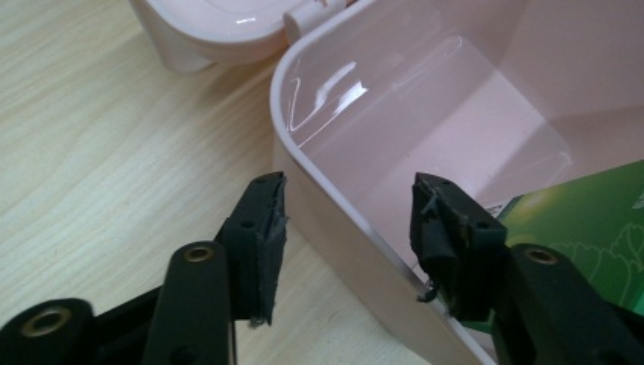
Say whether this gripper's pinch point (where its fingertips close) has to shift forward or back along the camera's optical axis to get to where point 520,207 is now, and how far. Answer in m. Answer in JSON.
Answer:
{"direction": "forward", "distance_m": 0.056}

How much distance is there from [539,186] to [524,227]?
0.417ft

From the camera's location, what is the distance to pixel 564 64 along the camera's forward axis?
22.9cm

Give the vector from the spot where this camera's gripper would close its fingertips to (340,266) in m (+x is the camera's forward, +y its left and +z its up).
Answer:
(0.077, -0.002, -0.041)

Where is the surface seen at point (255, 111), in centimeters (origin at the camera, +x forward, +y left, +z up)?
(22.7, 4.5, 4.9)

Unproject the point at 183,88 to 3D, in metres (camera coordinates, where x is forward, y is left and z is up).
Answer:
(0.222, 0.094, 0.063)

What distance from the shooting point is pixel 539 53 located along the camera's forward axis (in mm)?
237

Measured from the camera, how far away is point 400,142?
239mm

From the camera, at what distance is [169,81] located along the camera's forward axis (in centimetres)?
22.1

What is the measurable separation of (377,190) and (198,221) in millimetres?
119

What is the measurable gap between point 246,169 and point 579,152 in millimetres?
255

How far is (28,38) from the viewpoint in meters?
0.212

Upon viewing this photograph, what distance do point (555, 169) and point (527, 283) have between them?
24.6 cm

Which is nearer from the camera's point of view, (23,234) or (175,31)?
(175,31)

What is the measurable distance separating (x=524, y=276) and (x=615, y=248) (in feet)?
0.212

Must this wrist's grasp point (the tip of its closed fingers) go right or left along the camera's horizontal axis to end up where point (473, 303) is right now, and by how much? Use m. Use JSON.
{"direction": "right", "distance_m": 0.025}

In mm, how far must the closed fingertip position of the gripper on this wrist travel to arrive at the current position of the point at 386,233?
118

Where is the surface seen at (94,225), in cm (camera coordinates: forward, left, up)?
(19.4, 13.5, -2.6)

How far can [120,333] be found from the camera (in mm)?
64

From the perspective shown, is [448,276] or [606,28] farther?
[606,28]

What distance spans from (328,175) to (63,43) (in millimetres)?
196

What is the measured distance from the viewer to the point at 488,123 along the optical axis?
25.5 cm

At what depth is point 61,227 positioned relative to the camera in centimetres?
19.1

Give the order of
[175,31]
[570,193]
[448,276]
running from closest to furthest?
[448,276], [175,31], [570,193]

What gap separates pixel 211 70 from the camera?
22.8 cm

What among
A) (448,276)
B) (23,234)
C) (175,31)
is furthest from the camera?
(23,234)

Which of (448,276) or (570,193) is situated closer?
(448,276)
